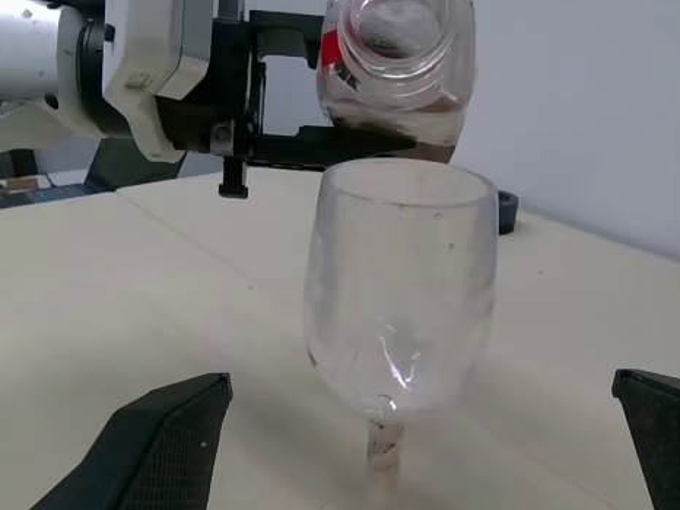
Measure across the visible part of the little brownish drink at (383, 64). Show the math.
True size ≈ 6.1 cm
Endpoints: (320, 55), (474, 78)
Size in pixels = √((474 - 320)² + (78 - 55)²) = 156 px
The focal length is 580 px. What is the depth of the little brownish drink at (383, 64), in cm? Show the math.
Depth = focal length × true size / size in pixels = 580 × 6.1 / 156 = 22.7 cm
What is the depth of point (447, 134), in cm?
24.4
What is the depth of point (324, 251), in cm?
20.1
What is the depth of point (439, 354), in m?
0.212
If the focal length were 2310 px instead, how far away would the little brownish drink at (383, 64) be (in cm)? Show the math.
Depth = focal length × true size / size in pixels = 2310 × 6.1 / 156 = 90.3 cm
